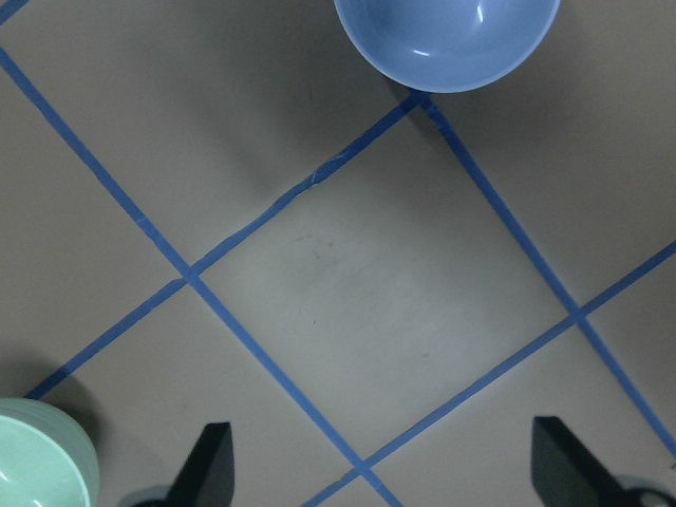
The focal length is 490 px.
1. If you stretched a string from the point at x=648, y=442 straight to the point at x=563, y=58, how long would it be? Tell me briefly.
Around 0.355 meters, point to point.
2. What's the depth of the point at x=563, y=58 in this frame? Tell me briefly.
I'd say 0.389 meters.
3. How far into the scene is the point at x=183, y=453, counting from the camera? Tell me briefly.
Depth: 0.439 meters.
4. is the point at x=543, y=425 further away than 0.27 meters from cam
Nope
